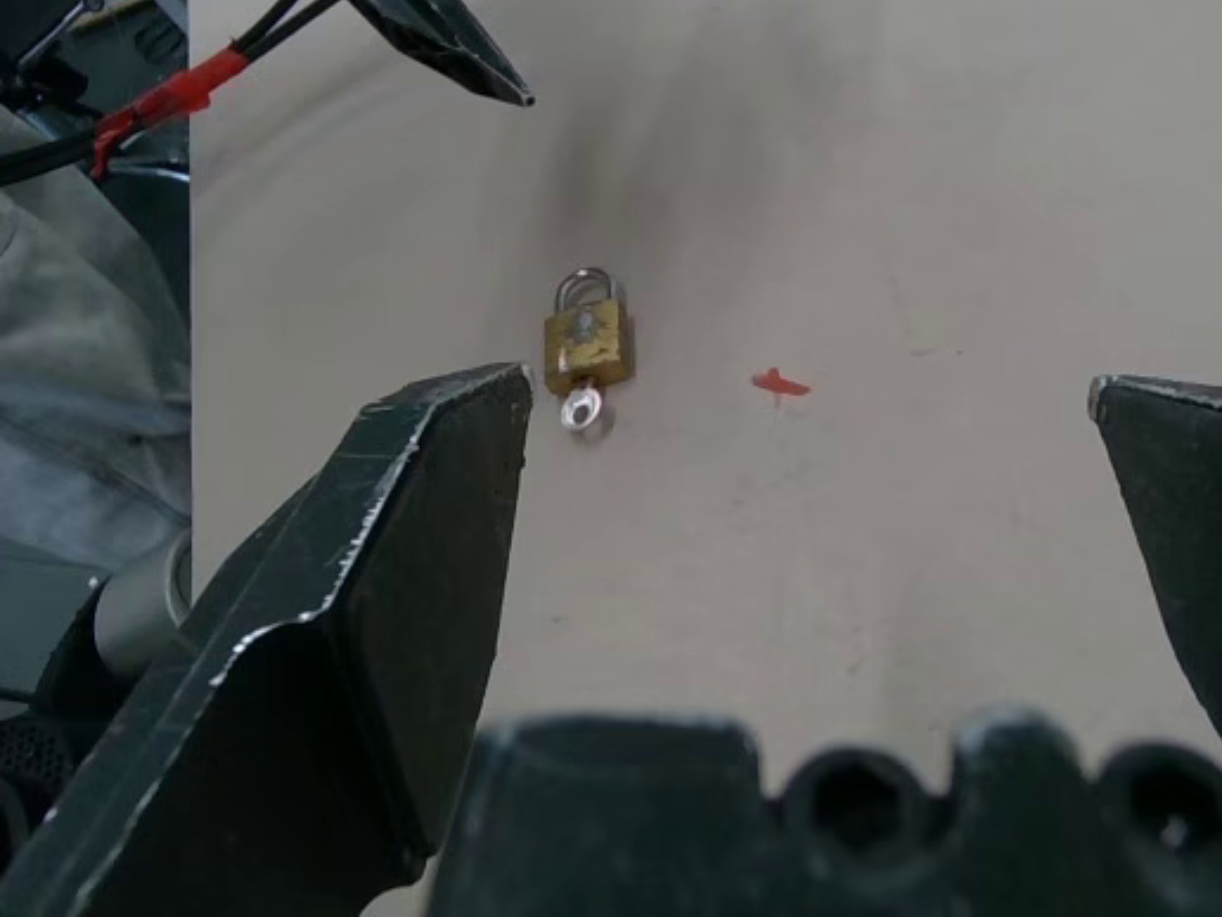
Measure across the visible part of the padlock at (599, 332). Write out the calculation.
True span ≈ 2.5 cm
Edge pixels: (545, 332), (631, 332)
Apparent span = 631 - 545 = 86 px
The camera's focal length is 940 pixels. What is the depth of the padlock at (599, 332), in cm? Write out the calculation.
Distance from the camera = focal length × true span / apparent span = 940 × 2.5 / 86 = 27.3 cm
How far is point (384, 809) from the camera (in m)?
0.065
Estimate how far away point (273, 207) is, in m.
0.352
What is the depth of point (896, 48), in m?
0.320
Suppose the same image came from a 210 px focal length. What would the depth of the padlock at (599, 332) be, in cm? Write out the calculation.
Distance from the camera = focal length × true span / apparent span = 210 × 2.5 / 86 = 6.1 cm
